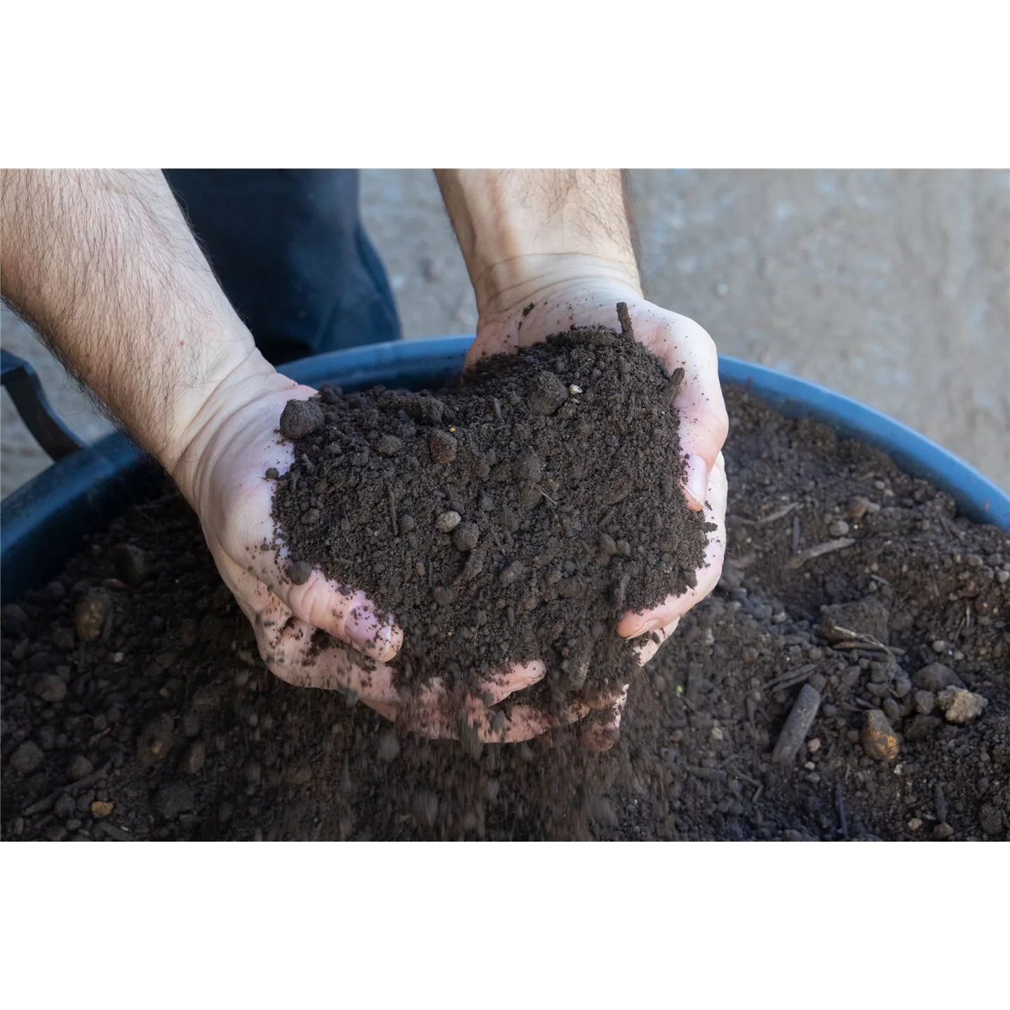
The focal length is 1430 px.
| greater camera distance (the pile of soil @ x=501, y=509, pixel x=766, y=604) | Pixel x=766, y=604 |
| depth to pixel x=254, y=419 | 0.56 m |
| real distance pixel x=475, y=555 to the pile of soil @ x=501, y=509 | 0.02 m |
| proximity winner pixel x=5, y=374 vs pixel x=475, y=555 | Pixel x=475, y=555 |
